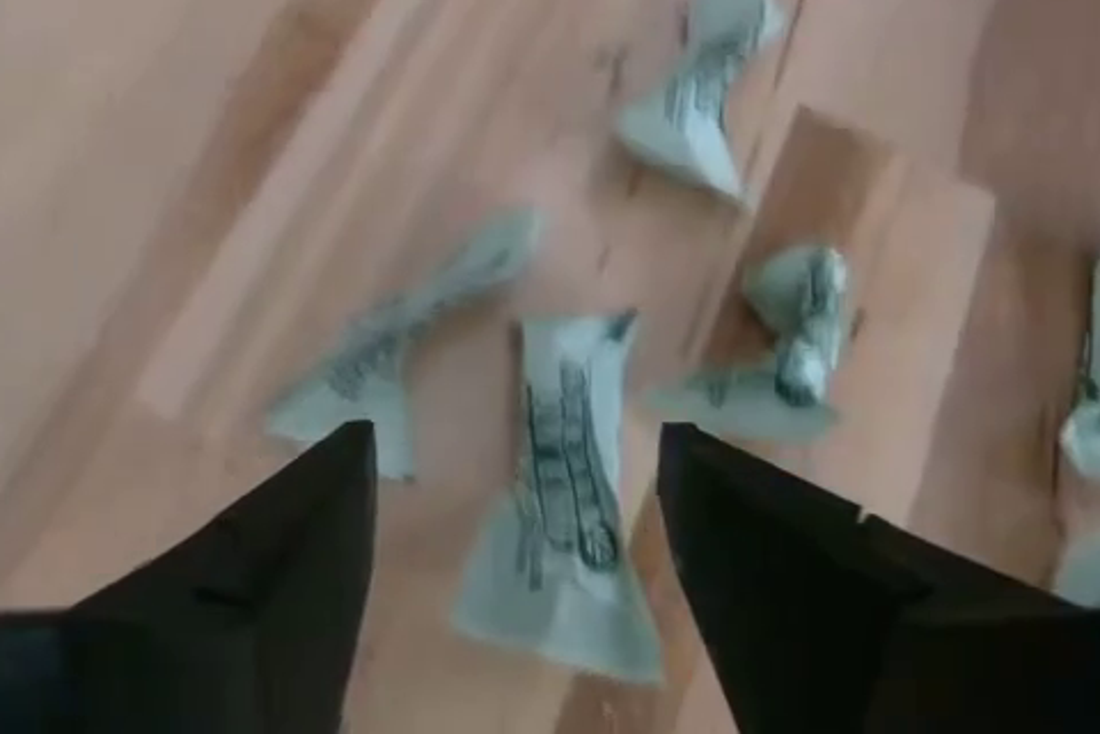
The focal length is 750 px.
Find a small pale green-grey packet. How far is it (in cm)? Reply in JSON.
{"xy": [553, 604], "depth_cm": 11.7}
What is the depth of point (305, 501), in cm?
7.8
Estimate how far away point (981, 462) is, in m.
0.13
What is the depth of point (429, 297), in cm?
13.5
